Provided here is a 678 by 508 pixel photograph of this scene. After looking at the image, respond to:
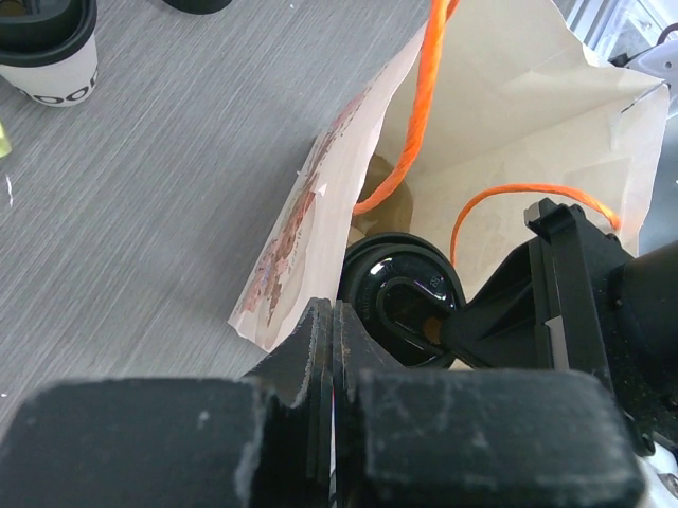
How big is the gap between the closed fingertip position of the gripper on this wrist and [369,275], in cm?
8.0

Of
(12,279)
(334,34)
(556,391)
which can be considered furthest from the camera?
(334,34)

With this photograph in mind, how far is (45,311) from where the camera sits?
1.084 ft

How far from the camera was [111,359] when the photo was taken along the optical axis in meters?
0.347

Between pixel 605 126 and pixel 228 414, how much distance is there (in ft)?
0.879

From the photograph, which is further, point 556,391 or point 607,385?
point 607,385

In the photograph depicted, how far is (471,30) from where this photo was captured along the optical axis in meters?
0.255

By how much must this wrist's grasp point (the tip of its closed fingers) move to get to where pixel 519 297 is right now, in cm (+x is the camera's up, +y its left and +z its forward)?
(0.1, -7.6, 1.9)

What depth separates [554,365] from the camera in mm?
123

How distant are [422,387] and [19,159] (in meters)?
0.405

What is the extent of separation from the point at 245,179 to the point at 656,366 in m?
0.351

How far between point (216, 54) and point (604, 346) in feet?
1.318

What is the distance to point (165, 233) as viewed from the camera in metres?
0.368

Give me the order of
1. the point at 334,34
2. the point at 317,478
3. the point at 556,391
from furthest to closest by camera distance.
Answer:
1. the point at 334,34
2. the point at 317,478
3. the point at 556,391

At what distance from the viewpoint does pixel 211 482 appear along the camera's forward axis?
0.096ft

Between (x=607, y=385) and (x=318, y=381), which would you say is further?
(x=607, y=385)

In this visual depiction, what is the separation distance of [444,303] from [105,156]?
306 mm

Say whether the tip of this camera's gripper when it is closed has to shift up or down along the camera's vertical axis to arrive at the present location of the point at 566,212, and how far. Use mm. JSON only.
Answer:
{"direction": "up", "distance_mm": 34}

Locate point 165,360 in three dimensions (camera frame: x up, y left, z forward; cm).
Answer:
(-9.1, 15.3, 36.3)

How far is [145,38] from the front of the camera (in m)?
0.369

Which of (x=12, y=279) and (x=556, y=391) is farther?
(x=12, y=279)

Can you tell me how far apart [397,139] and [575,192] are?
0.183 metres

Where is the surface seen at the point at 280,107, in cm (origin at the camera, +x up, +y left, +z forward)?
(14.8, 6.0, 41.4)

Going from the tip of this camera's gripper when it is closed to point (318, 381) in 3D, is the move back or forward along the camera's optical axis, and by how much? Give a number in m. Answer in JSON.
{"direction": "back", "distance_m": 0.070}

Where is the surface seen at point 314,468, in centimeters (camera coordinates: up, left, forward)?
(-3.2, 0.4, 6.3)

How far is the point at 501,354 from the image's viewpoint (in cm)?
17.4

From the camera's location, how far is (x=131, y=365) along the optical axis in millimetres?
352
